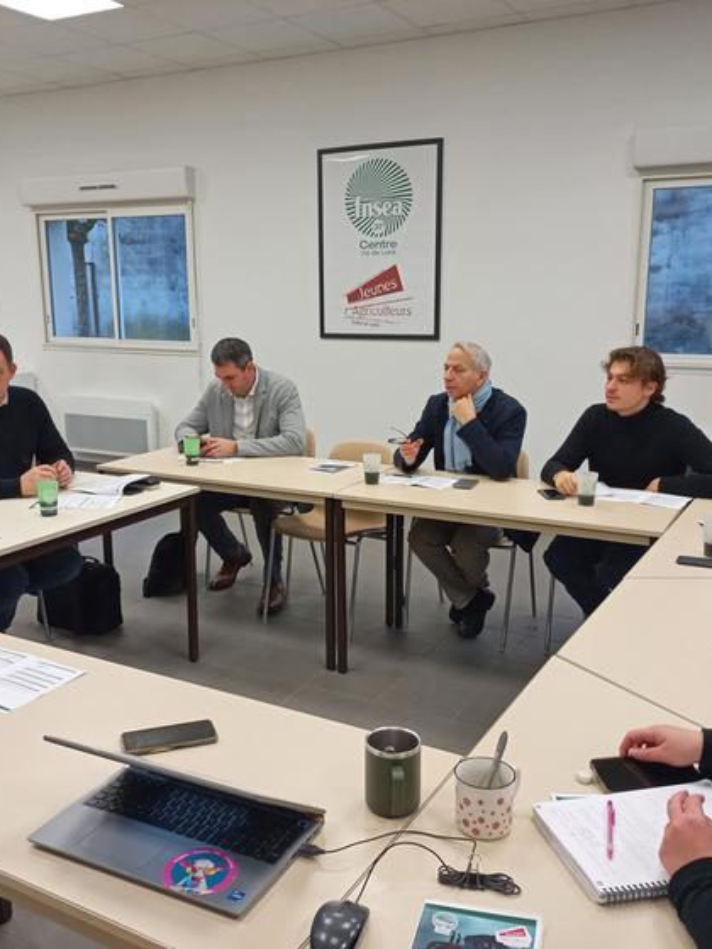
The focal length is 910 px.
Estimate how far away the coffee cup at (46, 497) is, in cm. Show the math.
Edge pixels: (47, 477), (47, 517)
Actual size ≈ 13.9 cm
Apparent size = 517 - 477 = 40 px
Distance = focal length · actual size / apparent size = 910 · 13.9 / 40 = 316.2 cm
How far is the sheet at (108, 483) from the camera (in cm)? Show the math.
Edge pixels: (74, 479), (156, 483)
Actual size ≈ 33.5 cm
Apparent size = √((156 - 74)² + (483 - 479)²) = 82 px
Distance = focal length · actual size / apparent size = 910 · 33.5 / 82 = 371.8 cm
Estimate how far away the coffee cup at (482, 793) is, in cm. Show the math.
Edge pixels: (486, 756), (486, 841)
Actual size ≈ 12.5 cm
Apparent size = 841 - 756 = 85 px
Distance = focal length · actual size / apparent size = 910 · 12.5 / 85 = 133.8 cm
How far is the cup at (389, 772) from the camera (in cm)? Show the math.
Edge pixels: (392, 726), (392, 819)
Actual size ≈ 14.6 cm
Apparent size = 819 - 726 = 93 px
Distance = focal length · actual size / apparent size = 910 · 14.6 / 93 = 142.9 cm
